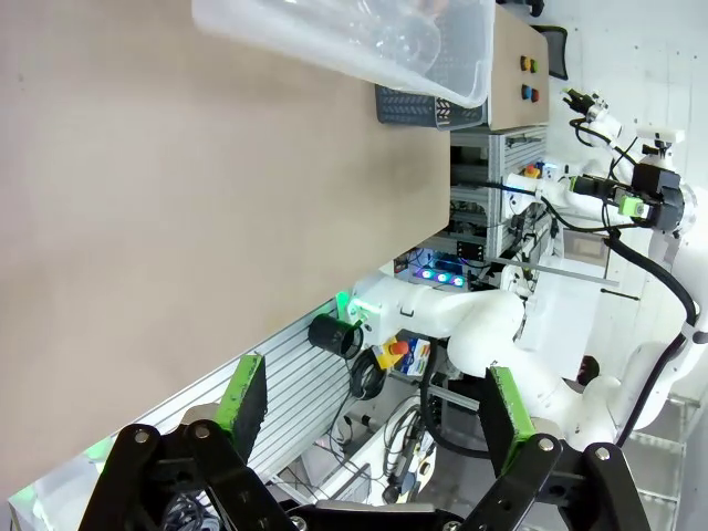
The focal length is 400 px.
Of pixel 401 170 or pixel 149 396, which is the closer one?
pixel 149 396

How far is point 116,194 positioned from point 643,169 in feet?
2.21

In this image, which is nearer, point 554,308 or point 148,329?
point 148,329

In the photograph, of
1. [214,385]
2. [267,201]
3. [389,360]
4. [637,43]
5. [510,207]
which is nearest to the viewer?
[267,201]

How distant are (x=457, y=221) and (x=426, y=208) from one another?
1364 mm

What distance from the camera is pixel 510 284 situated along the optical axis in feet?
6.51

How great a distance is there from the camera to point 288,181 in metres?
0.58

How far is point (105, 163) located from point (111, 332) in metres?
0.19

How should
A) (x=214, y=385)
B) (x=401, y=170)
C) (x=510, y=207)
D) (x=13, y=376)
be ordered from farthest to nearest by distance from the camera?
(x=510, y=207)
(x=401, y=170)
(x=214, y=385)
(x=13, y=376)

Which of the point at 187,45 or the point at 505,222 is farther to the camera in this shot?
the point at 505,222

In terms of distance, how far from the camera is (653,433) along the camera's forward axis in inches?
102.86

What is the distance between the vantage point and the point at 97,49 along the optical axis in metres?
0.32

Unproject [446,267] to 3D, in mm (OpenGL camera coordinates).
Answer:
(529, 25, -2273)

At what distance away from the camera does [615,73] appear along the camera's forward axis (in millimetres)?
2501

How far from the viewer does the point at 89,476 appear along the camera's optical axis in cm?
47.3

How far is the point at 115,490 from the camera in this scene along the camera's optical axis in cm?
7.1

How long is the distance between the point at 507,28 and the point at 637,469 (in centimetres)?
319.5

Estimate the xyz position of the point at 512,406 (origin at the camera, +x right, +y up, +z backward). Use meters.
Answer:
(0.048, -0.041, -0.110)

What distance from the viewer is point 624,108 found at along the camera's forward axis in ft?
8.39

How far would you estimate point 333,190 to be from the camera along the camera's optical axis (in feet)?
2.17

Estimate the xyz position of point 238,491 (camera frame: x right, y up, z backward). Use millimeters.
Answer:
(-25, -48, -76)

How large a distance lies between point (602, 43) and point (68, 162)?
3.63 m

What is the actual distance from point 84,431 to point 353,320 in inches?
26.83
